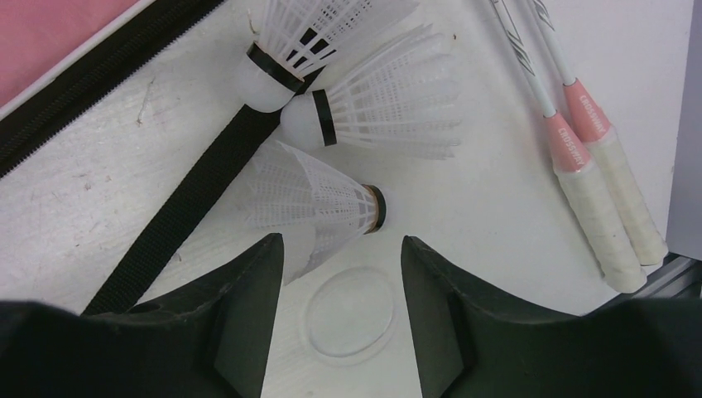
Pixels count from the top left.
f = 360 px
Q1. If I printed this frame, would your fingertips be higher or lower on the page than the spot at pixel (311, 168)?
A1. Lower.

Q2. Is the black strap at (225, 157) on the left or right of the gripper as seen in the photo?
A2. Left.

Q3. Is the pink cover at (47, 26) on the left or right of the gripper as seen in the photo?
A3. Left.

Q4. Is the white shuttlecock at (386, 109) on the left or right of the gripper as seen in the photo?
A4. Right.

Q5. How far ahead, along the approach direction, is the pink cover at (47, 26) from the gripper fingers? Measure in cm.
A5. 4.3 cm.

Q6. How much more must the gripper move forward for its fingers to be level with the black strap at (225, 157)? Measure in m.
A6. 0.043 m.

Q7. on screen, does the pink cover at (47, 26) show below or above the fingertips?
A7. Above.

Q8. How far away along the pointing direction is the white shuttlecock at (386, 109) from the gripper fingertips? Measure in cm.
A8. 4.6 cm.

